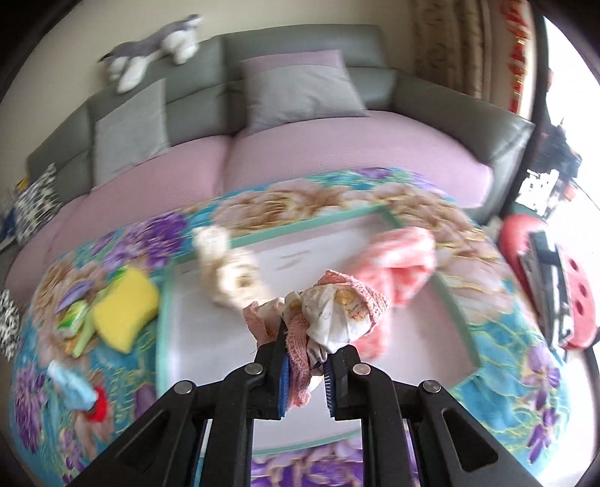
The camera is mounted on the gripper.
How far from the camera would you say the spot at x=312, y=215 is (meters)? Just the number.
0.334
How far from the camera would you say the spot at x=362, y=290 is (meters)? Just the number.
0.100
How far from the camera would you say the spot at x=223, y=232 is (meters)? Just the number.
0.223
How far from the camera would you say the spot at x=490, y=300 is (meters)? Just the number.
0.192
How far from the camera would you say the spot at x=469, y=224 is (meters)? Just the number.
0.283
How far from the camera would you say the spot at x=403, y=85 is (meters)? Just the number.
0.742
